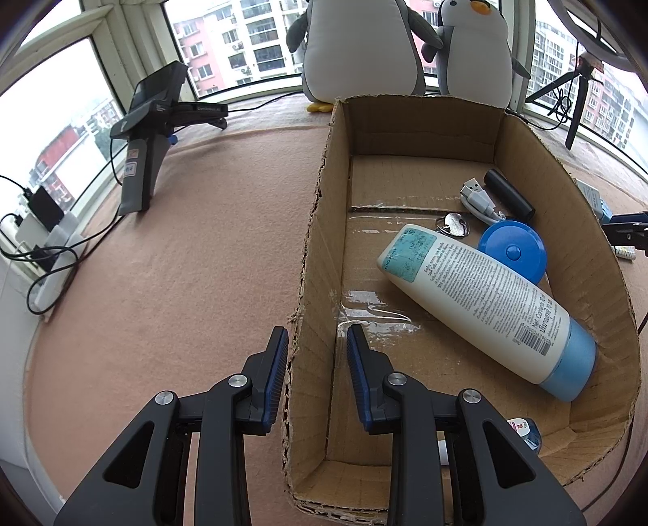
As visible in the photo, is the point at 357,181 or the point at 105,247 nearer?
the point at 357,181

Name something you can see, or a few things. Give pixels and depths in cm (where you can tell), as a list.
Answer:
- blue round case (512, 251): 10.9 cm
- small dropper bottle (526, 431)
- USB cable (478, 200)
- black tube (508, 194): 15.0 cm
- white lotion bottle (486, 308): 9.4 cm
- cardboard box (320, 259)

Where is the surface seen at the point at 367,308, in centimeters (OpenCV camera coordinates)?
(2.8, 2.4, 13.6)

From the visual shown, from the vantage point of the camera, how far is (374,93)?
26.6 cm

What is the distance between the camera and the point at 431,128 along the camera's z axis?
18.1 cm

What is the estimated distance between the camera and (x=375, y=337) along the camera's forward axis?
126 mm

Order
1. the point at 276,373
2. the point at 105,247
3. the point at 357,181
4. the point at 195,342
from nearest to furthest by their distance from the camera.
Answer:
the point at 276,373 → the point at 195,342 → the point at 357,181 → the point at 105,247

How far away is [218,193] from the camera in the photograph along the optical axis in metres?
0.224

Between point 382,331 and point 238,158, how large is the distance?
0.788ft

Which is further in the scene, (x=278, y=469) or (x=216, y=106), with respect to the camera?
(x=216, y=106)

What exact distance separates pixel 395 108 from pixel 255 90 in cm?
34.8

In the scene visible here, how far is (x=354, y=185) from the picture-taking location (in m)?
0.194

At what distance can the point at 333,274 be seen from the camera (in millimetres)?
126

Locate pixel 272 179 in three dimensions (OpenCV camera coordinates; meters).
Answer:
(-0.042, -0.081, 0.220)

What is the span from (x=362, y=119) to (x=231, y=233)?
15.1cm

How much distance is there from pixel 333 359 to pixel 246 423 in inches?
2.47

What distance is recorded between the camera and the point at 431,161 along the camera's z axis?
200mm

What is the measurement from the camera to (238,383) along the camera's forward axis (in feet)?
0.246
